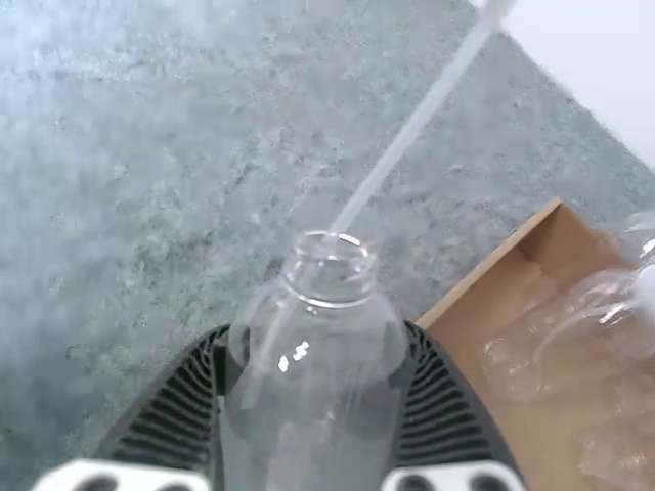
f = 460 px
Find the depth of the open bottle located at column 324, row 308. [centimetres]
11.5 centimetres
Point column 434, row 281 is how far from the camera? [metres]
0.288 metres
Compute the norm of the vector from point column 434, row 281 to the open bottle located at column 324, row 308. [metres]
0.185 metres
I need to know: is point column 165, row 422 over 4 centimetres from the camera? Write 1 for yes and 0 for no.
1
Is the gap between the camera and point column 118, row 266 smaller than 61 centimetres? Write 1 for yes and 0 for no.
1
